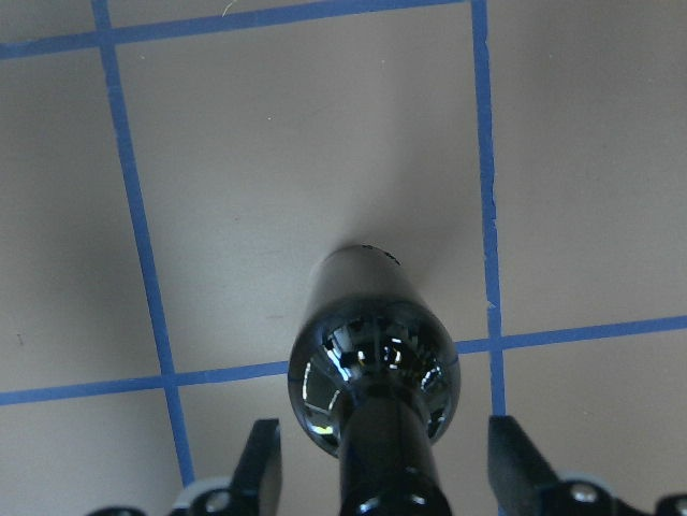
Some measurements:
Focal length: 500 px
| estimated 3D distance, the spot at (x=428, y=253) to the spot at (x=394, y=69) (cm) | 12.5 |
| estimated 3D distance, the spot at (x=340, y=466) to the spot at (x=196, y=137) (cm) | 25.4 |
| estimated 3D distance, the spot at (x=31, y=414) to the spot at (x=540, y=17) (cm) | 45.5 |
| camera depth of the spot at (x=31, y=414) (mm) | 370 |
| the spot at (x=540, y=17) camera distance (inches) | 12.5 |
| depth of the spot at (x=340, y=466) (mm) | 144 |
